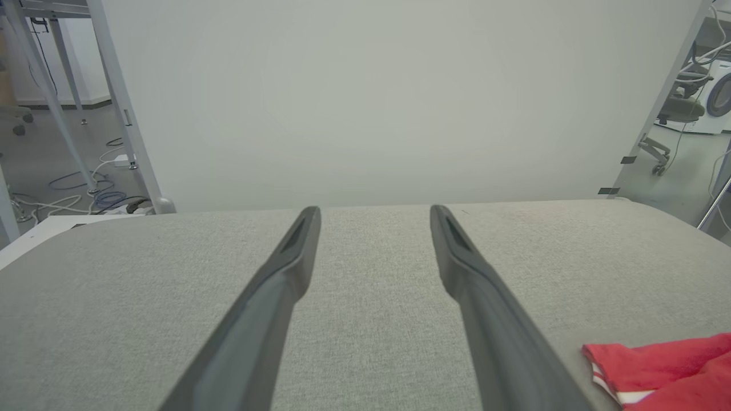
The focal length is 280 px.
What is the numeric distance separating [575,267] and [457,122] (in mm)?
379

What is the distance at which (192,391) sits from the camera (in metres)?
0.049

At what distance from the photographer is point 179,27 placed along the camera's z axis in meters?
0.491

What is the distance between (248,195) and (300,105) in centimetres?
25.9

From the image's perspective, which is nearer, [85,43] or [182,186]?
[182,186]

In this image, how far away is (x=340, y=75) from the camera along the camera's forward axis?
1.807 feet

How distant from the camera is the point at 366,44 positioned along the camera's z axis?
0.527 meters

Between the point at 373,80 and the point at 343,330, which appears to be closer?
the point at 343,330

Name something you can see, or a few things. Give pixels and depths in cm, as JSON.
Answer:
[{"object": "garment", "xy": [668, 366], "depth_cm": 21.4}]

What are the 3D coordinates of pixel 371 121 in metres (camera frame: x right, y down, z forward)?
(0.014, -0.158, 0.602)

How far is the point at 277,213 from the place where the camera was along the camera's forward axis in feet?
1.401

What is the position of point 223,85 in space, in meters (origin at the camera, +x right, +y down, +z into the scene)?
(-0.283, -0.217, 0.547)

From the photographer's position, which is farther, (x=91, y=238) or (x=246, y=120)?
(x=246, y=120)

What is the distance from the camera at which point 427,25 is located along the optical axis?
517mm

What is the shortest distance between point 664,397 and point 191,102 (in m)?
0.770

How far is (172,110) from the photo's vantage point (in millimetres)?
566

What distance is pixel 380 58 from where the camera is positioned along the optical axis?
541 millimetres

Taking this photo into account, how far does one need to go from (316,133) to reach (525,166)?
0.514m
